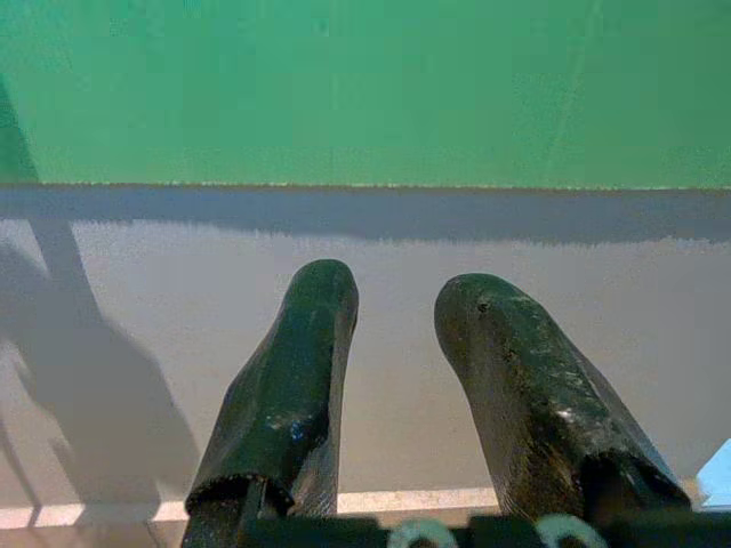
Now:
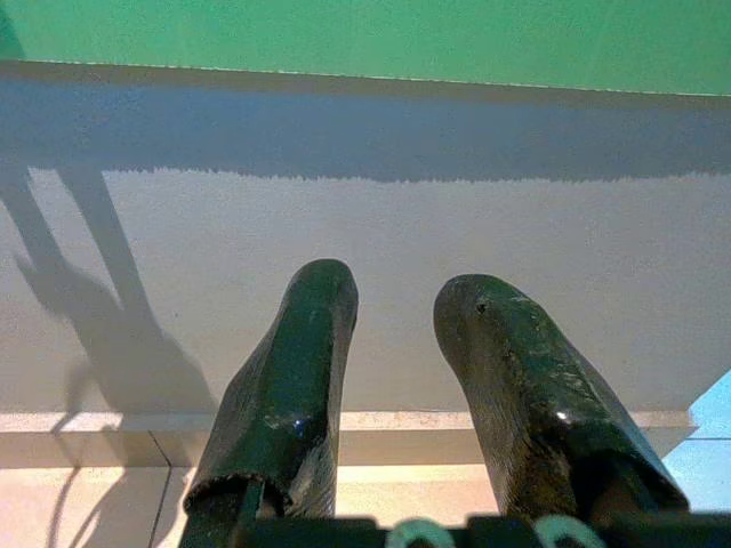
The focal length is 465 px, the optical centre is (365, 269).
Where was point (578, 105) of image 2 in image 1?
[543, 201]
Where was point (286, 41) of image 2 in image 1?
[274, 161]
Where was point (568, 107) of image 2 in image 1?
[534, 203]
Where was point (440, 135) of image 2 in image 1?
[419, 231]
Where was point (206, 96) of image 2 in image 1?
[202, 206]
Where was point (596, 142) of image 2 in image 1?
[564, 231]
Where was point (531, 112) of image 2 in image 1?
[501, 208]
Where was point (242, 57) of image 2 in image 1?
[235, 175]
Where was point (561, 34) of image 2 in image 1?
[519, 146]
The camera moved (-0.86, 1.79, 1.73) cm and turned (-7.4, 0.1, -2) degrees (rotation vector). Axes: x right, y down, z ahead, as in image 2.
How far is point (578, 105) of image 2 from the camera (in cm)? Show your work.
In image 1: (543, 201)
Lens distortion: small
Corrected for the turn = (543, 201) rotated by (7.4, -0.1, 2) degrees = (550, 145)
Disparity in y = 145 - 105 = 40 px
Pixels from centre = 145 - 269 = -124 px
Depth = (focal length * move down - pixels from centre * move ahead) / disparity = (465 * 1.79 - (-124) * 1.73) / 40 = (832.35 - (-214.52)) / 40 = 1046.87 / 40 = 26.2 cm
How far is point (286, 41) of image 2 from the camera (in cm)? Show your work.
In image 1: (274, 161)
Lens distortion: small
Corrected for the turn = (274, 161) rotated by (7.4, -0.1, 2) degrees = (275, 92)
Disparity in y = 92 - 41 = 51 px
Pixels from centre = 92 - 269 = -177 px
Depth = (focal length * move down - pixels from centre * move ahead) / disparity = (465 * 1.79 - (-177) * 1.73) / 51 = (832.35 - (-306.21)) / 51 = 1138.56 / 51 = 22.3 cm
